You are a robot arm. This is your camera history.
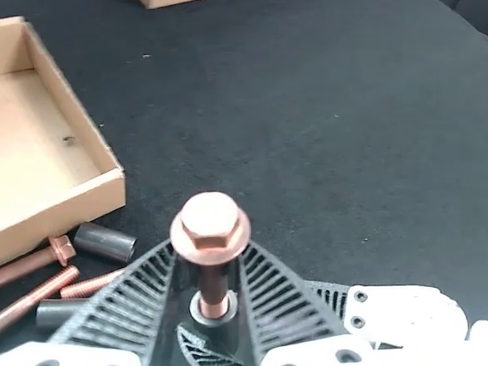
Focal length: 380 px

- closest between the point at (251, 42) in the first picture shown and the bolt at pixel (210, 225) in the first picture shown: the bolt at pixel (210, 225) in the first picture shown
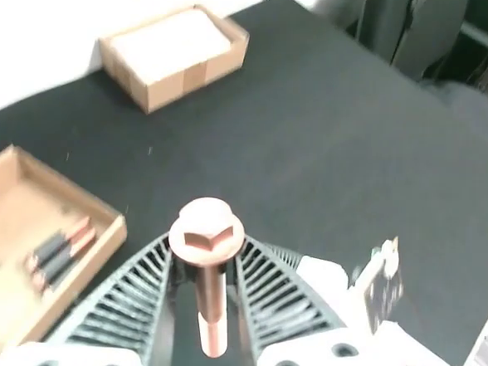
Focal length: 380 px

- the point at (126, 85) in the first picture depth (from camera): 12.4 inches
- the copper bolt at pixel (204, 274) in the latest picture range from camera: 4.4 inches
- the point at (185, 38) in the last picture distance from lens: 24.3 inches
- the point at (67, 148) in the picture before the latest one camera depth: 10.5 inches
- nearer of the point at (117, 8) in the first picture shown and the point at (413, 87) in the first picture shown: the point at (117, 8) in the first picture shown
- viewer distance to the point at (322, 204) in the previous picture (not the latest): 12.1 inches
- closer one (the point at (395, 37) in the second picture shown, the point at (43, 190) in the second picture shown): the point at (43, 190) in the second picture shown
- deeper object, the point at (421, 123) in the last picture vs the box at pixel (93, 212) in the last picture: the point at (421, 123) in the last picture
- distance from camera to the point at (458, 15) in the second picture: 43.3 inches
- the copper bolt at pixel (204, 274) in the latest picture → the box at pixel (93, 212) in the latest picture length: 13.8 inches
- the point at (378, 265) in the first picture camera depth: 11.4 inches
